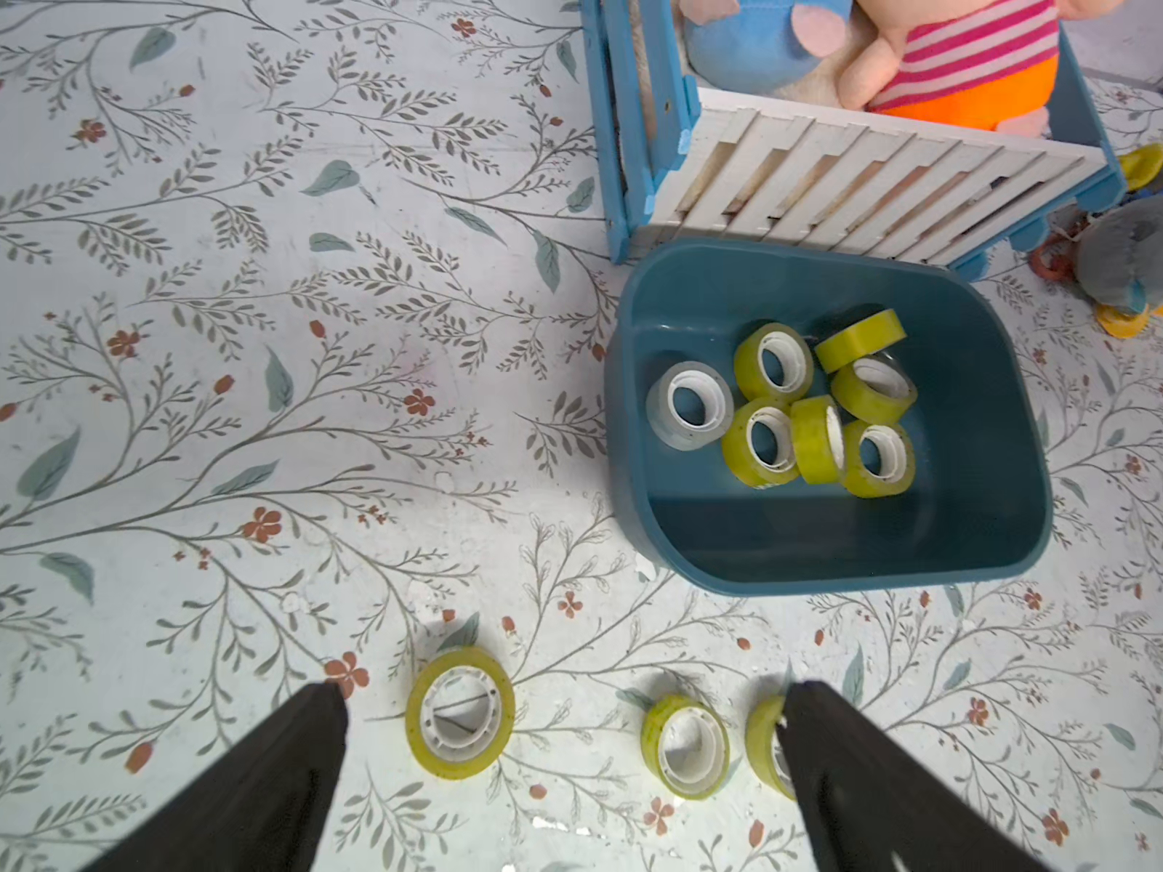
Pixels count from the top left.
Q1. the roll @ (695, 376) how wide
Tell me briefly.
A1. The roll @ (695, 376): about 1.9 inches.

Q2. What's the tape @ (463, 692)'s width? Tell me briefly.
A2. Around 1.8 inches, I'd say.

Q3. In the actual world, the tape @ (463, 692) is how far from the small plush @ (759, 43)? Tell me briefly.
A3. Estimated: 13.7 inches.

